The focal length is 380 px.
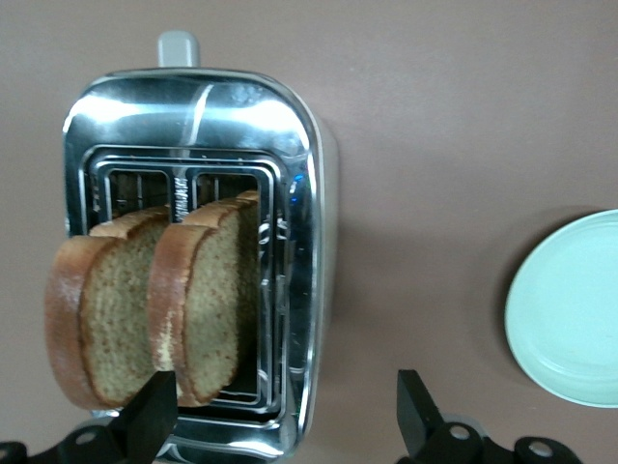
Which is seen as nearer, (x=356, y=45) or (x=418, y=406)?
(x=418, y=406)

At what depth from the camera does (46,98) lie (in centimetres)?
39.4

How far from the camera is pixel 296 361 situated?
22.2 cm

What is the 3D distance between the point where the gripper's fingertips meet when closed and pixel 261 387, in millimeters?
74

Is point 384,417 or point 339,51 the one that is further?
point 384,417

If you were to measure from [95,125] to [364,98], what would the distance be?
0.240 meters

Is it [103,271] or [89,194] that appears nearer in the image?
[103,271]

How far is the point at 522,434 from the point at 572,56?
0.386 m

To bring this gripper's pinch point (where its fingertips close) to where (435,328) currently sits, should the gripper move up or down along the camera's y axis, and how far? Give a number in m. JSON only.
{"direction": "down", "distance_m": 0.035}

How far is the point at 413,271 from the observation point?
38.6 cm

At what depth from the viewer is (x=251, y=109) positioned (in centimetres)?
19.2

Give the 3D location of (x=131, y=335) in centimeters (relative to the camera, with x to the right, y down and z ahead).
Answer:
(-10.2, 5.6, 21.1)

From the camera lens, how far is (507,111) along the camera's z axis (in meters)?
0.345

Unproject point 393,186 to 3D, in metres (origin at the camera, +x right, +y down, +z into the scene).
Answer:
(0.081, -0.050, 0.371)

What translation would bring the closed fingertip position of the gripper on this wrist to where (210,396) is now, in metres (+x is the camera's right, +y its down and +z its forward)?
(-0.044, 0.025, 0.037)

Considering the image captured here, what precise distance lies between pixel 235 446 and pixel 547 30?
41.7 cm

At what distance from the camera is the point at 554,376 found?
1.245 feet

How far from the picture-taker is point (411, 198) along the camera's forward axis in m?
0.371

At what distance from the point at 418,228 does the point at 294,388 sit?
0.215 m

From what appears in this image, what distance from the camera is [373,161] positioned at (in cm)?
36.9

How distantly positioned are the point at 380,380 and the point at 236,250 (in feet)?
0.924

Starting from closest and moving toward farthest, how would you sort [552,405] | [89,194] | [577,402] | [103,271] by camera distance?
[103,271] < [89,194] < [577,402] < [552,405]

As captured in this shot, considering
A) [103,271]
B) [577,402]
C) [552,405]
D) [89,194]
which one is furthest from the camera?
[552,405]

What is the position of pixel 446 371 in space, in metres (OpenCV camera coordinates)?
(0.146, 0.147, 0.404)

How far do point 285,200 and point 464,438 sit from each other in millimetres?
136

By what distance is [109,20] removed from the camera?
0.371m

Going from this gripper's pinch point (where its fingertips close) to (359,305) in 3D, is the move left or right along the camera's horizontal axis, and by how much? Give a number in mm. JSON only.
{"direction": "right", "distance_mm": 61}
